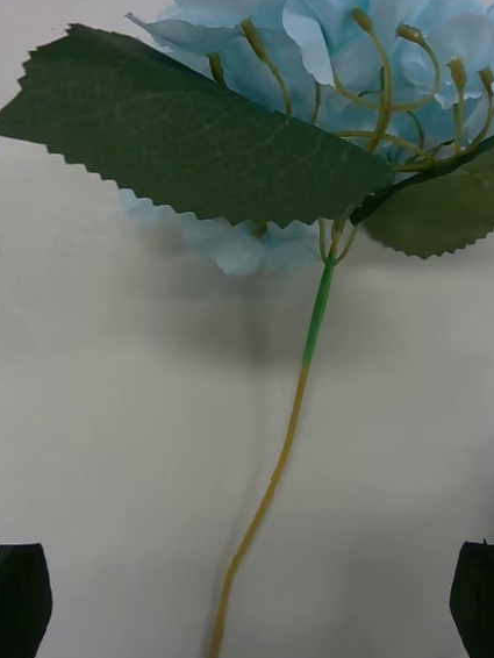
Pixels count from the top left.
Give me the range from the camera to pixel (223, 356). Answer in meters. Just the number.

0.203

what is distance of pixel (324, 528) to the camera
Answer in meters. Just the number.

0.208

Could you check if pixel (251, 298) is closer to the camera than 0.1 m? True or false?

False

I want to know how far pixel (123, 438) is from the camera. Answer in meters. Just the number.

0.195

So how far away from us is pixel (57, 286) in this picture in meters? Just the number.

0.193

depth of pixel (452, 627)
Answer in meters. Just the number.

0.217

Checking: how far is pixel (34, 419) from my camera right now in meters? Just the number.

0.190

